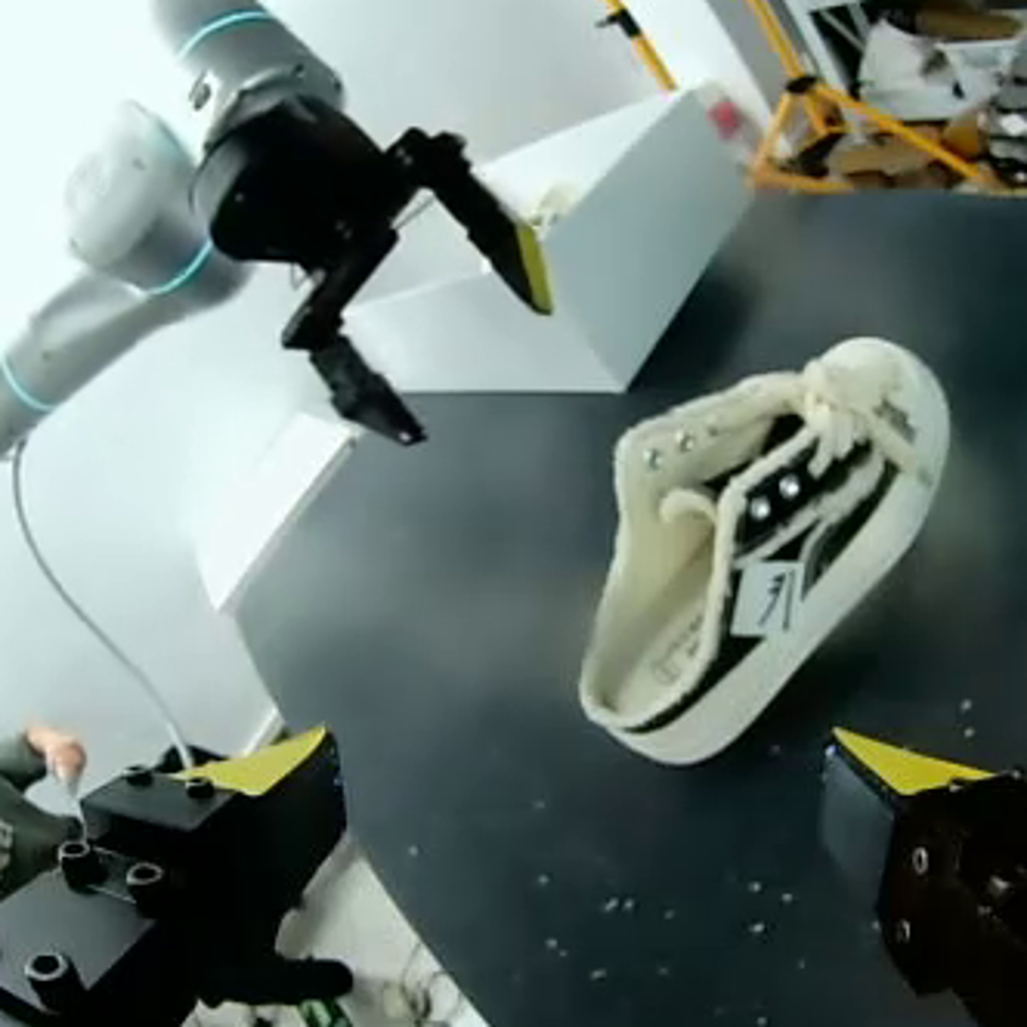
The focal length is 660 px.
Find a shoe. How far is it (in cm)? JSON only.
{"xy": [777, 493], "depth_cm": 26.7}
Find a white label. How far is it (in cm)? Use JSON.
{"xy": [771, 583], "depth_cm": 27.7}
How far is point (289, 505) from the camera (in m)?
1.202
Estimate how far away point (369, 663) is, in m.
0.506
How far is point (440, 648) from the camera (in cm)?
46.7
